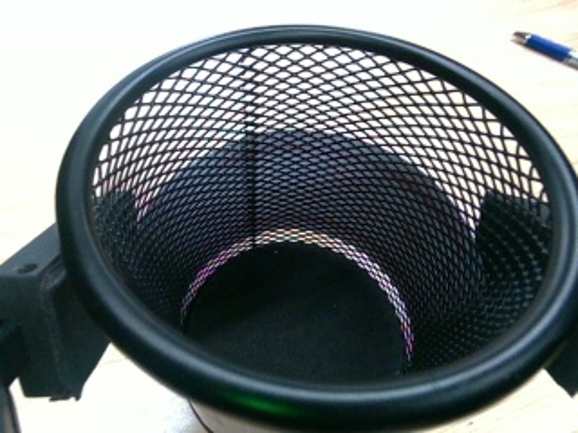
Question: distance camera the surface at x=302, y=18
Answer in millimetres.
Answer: The depth is 390 millimetres.

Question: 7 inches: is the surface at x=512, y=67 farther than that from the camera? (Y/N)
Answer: Y

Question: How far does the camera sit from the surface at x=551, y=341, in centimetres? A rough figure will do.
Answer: It's 6 centimetres away.

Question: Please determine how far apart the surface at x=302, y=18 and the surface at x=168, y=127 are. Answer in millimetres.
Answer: Looks like 338 millimetres.

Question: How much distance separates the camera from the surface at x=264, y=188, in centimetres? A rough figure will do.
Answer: 14 centimetres.

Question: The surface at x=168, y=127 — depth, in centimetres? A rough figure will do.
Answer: 10 centimetres or so.

